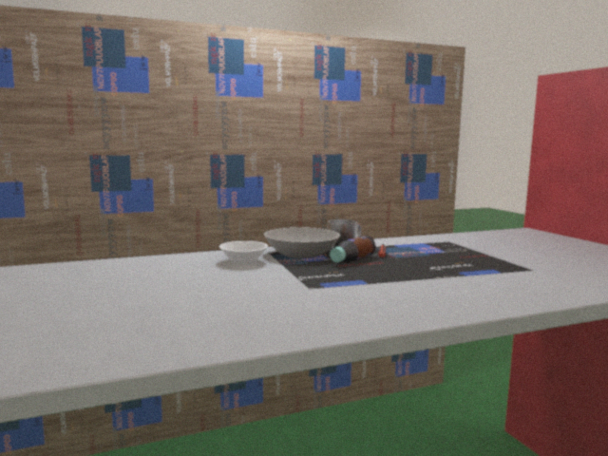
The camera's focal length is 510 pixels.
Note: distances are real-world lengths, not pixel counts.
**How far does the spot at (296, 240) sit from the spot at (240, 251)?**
~9 inches

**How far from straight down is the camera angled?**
~80°

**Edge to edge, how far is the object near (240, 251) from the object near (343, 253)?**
~5 inches

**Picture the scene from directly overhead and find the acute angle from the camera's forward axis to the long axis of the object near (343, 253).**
~38°

